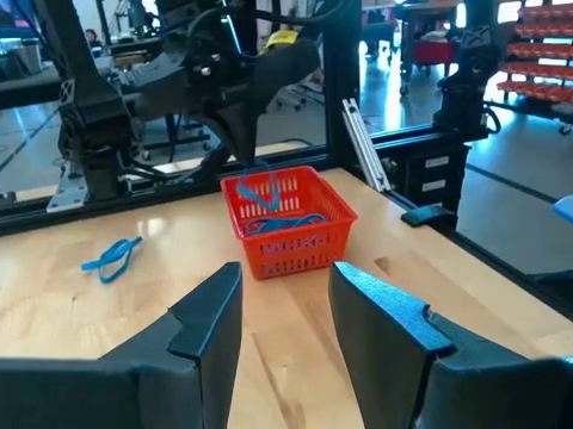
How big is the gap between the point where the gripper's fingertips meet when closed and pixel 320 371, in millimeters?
191

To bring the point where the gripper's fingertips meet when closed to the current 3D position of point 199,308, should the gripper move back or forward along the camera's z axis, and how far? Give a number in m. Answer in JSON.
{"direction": "back", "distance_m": 0.035}

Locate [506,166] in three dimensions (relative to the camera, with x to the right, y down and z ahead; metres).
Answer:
(1.405, -0.309, 2.601)

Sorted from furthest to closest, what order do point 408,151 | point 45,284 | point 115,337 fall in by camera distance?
point 408,151, point 45,284, point 115,337

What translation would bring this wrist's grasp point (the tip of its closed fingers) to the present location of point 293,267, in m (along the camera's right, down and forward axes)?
(0.005, 0.031, 0.264)

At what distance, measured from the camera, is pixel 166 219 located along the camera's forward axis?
0.50 metres

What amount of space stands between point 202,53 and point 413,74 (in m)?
3.98

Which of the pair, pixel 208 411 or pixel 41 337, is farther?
pixel 41 337

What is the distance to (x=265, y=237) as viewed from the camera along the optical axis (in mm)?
345

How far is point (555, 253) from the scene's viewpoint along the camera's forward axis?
5.641ft

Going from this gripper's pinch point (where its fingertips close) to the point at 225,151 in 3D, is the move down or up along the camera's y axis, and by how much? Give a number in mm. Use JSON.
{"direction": "up", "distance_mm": 111}

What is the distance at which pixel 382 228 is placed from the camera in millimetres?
451

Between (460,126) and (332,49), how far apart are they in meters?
0.28

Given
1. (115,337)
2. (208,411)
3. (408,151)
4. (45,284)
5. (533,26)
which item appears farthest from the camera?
(533,26)

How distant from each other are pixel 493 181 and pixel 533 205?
0.33 meters

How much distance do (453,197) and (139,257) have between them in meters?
0.55

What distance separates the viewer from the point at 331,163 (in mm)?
623

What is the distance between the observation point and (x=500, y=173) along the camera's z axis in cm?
249.1

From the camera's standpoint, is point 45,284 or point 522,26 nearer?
point 45,284

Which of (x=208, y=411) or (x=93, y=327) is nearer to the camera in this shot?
(x=208, y=411)

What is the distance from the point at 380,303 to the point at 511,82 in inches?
160.64

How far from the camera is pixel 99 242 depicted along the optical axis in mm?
459

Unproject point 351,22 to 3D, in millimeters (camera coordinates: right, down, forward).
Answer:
(87, -263, 537)

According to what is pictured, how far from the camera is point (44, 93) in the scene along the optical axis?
3.129 feet

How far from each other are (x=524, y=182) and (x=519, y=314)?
2368 mm

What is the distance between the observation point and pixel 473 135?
692mm

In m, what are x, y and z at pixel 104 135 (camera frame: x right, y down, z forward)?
(-0.238, -0.104, 0.486)
